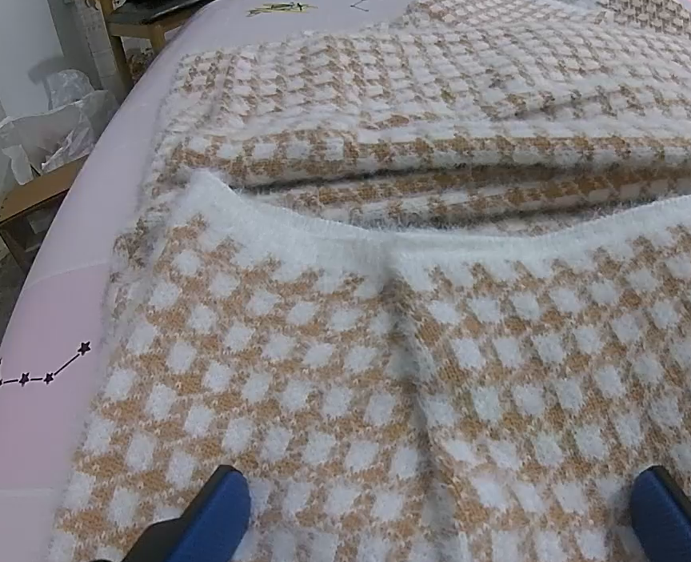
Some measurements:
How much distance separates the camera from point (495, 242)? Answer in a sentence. The z-distance from the camera to point (495, 242) is 13.2 cm.
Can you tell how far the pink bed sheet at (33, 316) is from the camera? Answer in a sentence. The pink bed sheet at (33, 316) is at a depth of 17.3 cm.
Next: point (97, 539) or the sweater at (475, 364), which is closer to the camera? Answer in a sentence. Measured from the camera, the closer of point (97, 539) and the sweater at (475, 364) is point (97, 539).
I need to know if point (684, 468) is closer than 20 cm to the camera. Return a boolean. true
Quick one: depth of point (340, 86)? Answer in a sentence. The camera sees point (340, 86) at a depth of 19.9 cm.
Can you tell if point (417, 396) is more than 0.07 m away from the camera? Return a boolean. true
